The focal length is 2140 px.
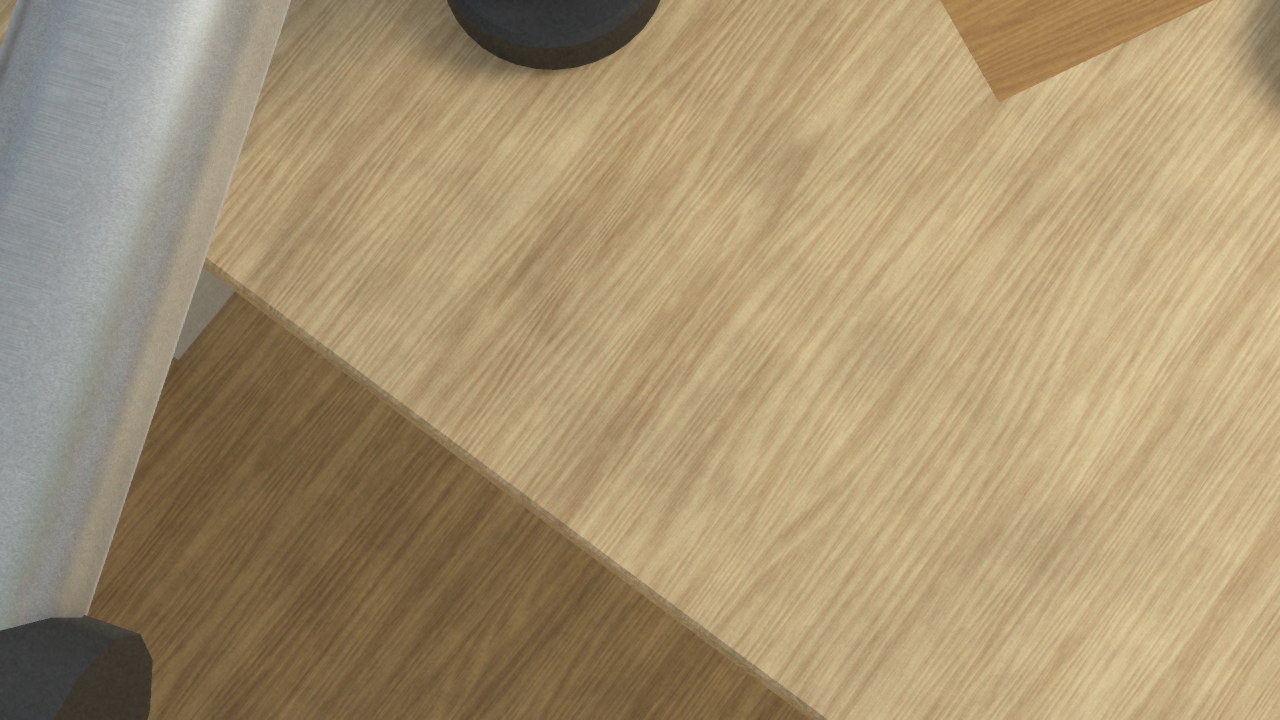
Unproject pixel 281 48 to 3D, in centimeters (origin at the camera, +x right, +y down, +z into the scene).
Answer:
(-17.9, -15.6, 107.2)

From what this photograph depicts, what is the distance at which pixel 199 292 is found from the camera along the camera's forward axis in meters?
1.633

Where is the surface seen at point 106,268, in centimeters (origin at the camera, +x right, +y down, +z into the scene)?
(-13.3, -2.3, 53.5)

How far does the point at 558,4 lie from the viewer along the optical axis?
103.5 centimetres

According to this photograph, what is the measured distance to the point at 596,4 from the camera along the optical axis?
1.034m

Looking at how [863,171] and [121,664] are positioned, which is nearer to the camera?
[121,664]

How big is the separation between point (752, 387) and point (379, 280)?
0.617 ft

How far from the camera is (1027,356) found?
101.6 cm

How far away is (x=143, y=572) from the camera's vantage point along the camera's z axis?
5.370ft

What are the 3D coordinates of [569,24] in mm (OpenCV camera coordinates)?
(-34, -162, 1032)

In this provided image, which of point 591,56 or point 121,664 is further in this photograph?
point 591,56

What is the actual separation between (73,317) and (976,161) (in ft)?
1.971

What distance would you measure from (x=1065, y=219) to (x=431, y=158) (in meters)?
0.310

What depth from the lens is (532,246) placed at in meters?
1.040

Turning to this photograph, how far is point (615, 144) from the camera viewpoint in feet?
3.452

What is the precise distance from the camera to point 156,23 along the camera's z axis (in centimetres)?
54.0

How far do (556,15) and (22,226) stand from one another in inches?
20.91

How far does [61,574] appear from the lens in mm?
537

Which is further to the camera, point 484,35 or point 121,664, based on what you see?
point 484,35

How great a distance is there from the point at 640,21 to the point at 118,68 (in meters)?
0.540

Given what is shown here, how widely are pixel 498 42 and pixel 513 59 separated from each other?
1.6cm
